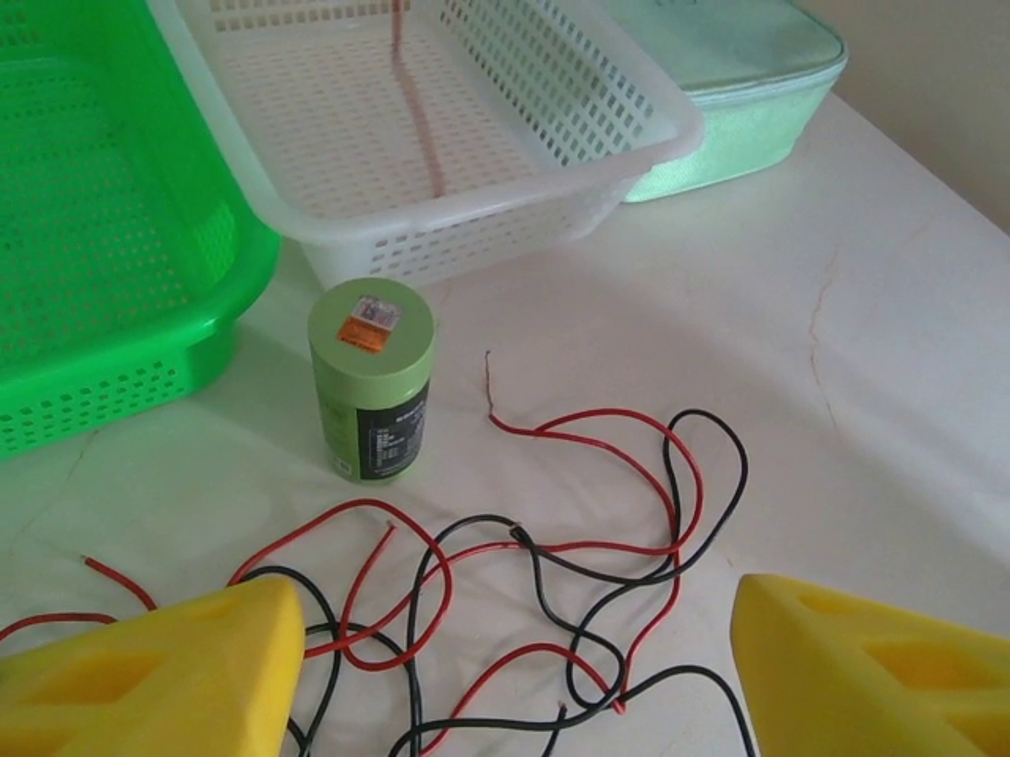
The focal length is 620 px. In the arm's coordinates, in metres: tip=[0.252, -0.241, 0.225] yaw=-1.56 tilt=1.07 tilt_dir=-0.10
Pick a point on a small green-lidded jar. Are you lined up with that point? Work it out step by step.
Small green-lidded jar: at (370, 324)
Where the gripper would land, going straight down: (420, 737)
Error right in the image ≈ -0.037 m
Error up in the image ≈ 0.132 m
Image right, in the arm's axes = (cos(yaw), sin(yaw)) = (cos(-1.56), sin(-1.56)) = (0.011, -1.000)
Image up, in the arm's axes = (-sin(yaw), cos(yaw)) = (1.000, 0.011)
Move = error right × image right + error up × image up = -0.037 × (0.011, -1.000) + 0.132 × (1.000, 0.011) = (0.132, 0.038) m
Goal = tip + move = (0.252, -0.241) + (0.132, 0.038) = (0.384, -0.203) m
Distance to move = √(0.132² + 0.038²) = 0.137 m
Lined up (within 0.02 m)? 0.137 ≥ 0.02, so no
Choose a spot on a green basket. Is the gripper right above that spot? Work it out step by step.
Green basket: at (134, 248)
Where the gripper would land, going straight down: (420, 737)
Error right in the image ≈ -0.188 m
Error up in the image ≈ 0.250 m
Image right, in the arm's axes = (cos(yaw), sin(yaw)) = (cos(-1.56), sin(-1.56)) = (0.011, -1.000)
Image up, in the arm's axes = (-sin(yaw), cos(yaw)) = (1.000, 0.011)
Move = error right × image right + error up × image up = -0.188 × (0.011, -1.000) + 0.250 × (1.000, 0.011) = (0.248, 0.191) m
Goal = tip + move = (0.252, -0.241) + (0.248, 0.191) = (0.500, -0.050) m
Distance to move = √(0.248² + 0.191²) = 0.313 m
Lined up (within 0.02 m)? 0.313 ≥ 0.02, so no
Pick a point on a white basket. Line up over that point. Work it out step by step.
White basket: at (548, 111)
Where the gripper would land, going straight down: (420, 737)
Error right in the image ≈ 0.061 m
Error up in the image ≈ 0.401 m
Image right, in the arm's axes = (cos(yaw), sin(yaw)) = (cos(-1.56), sin(-1.56)) = (0.011, -1.000)
Image up, in the arm's axes = (-sin(yaw), cos(yaw)) = (1.000, 0.011)
Move = error right × image right + error up × image up = 0.061 × (0.011, -1.000) + 0.401 × (1.000, 0.011) = (0.402, -0.057) m
Goal = tip + move = (0.252, -0.241) + (0.402, -0.057) = (0.654, -0.298) m
Distance to move = √(0.402² + (-0.057)²) = 0.406 m
Lined up before the move (within 0.02 m)? 0.406 ≥ 0.02, so no
